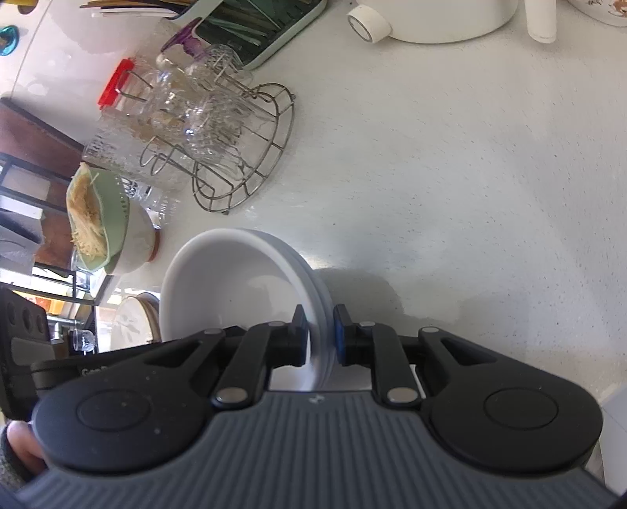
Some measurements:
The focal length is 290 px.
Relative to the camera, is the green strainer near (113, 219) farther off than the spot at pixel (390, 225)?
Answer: yep
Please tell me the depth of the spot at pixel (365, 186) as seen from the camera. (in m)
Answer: Around 0.212 m.
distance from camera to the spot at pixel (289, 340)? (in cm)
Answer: Estimated at 9.6 cm.
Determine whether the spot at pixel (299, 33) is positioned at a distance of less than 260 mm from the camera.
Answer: nope
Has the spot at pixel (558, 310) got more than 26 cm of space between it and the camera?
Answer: nope
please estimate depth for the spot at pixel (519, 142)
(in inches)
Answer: 5.9 in.
